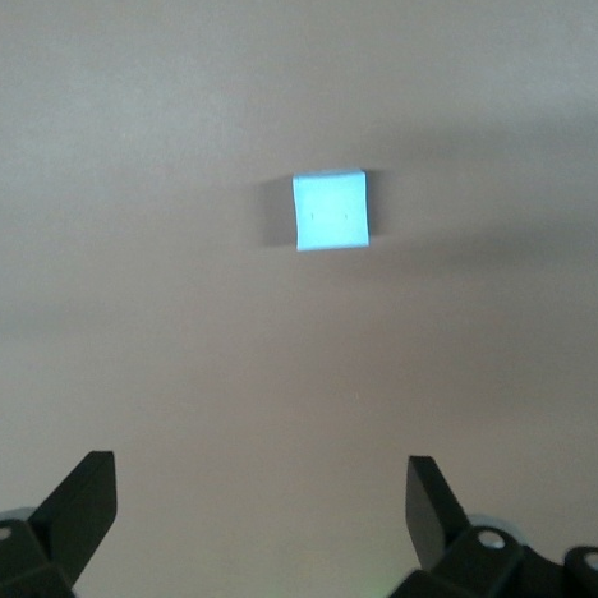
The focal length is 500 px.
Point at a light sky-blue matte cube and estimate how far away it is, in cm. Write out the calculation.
Location: (330, 198)
Edges: (329, 172), (333, 248)
Size in the image = sqrt((333 - 329)**2 + (248 - 172)**2) = 76 px
Actual size ~ 6.2 cm
Distance from the camera = focal length * actual size / size in the image = 500 * 6.2 / 76 = 40.8 cm
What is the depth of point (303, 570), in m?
0.600
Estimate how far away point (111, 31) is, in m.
0.421
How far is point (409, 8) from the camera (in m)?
0.409
